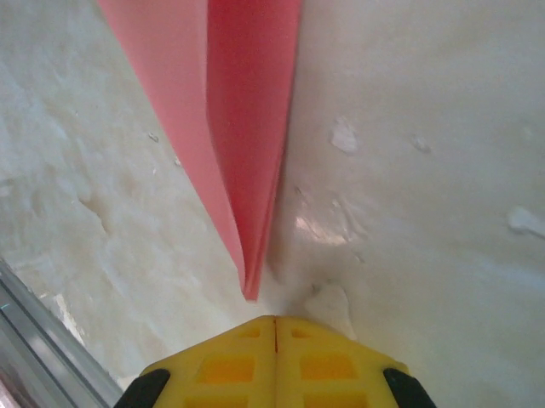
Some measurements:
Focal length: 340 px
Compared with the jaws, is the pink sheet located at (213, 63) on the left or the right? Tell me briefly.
From what I can see, left.

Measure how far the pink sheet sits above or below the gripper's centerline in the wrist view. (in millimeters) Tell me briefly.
A correction of 68 millimetres up.

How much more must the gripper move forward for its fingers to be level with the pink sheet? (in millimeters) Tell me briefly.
28 millimetres forward.

